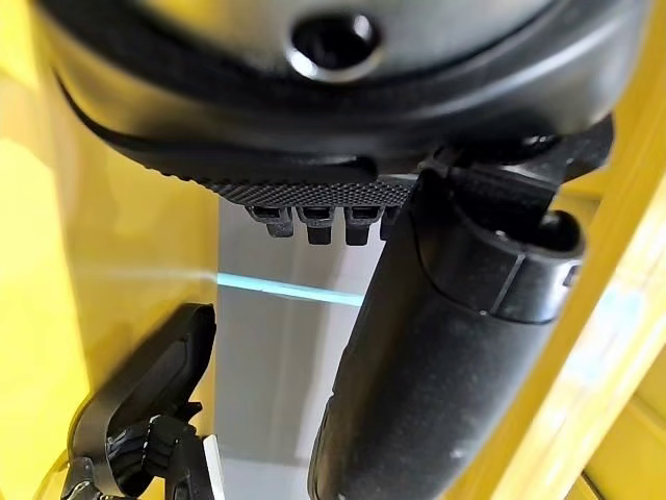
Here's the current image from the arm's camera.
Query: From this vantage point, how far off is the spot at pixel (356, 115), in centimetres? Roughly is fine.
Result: 5 cm
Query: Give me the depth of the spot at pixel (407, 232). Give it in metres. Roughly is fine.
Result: 0.07 m
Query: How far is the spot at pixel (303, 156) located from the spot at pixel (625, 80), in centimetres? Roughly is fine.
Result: 5 cm
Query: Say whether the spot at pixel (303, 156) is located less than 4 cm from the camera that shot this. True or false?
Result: False
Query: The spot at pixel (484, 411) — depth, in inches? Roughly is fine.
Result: 3 in
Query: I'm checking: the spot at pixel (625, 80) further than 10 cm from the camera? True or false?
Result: False
